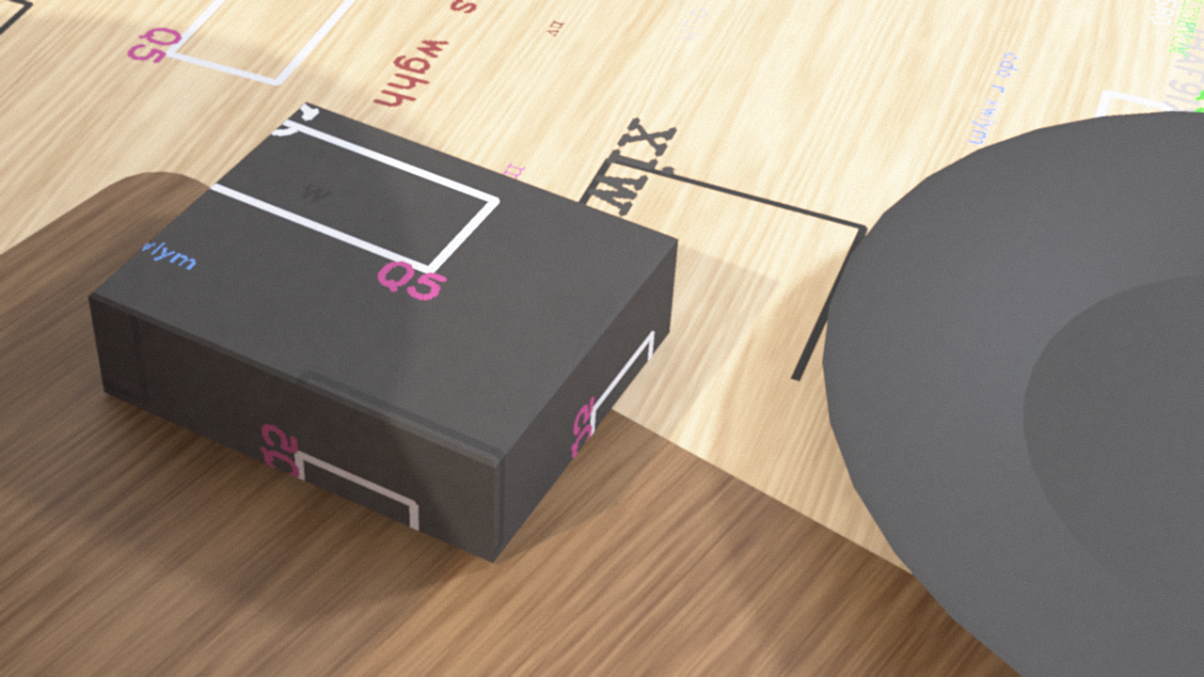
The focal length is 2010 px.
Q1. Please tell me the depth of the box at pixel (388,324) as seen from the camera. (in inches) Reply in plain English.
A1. Along the camera's viewing axis, the box at pixel (388,324) is 14.8 inches out.

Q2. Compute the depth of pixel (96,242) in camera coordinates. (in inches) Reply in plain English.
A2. Judging by eye, pixel (96,242) is 16.9 inches from the camera.

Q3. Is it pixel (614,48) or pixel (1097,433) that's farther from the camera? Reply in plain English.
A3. Given pixel (614,48) and pixel (1097,433), the farther one from the lens is pixel (614,48).

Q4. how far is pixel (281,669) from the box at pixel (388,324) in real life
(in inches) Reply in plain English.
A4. The estimated distance from pixel (281,669) to the box at pixel (388,324) is 2.7 inches.

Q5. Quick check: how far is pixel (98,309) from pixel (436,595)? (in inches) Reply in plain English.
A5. Between pixel (98,309) and pixel (436,595), the distance is 3.3 inches.

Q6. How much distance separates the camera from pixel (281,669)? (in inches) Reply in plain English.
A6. Relative to the camera, pixel (281,669) sits at a depth of 13.7 inches.

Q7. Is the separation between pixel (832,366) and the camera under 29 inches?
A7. yes

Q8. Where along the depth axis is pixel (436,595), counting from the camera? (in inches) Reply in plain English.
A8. The distance between the lens and pixel (436,595) is 14.3 inches.

